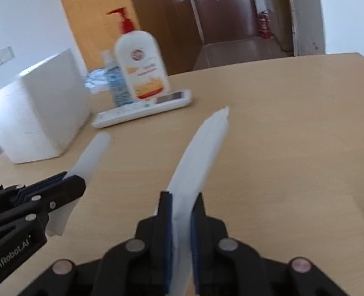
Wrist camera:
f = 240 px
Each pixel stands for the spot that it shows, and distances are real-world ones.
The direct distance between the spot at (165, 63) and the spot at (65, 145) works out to 1.745m.
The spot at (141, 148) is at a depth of 0.342m.
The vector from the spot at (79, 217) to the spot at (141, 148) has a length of 0.134m.
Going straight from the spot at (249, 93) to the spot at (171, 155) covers 0.185m.
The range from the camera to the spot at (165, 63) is 1.990m.
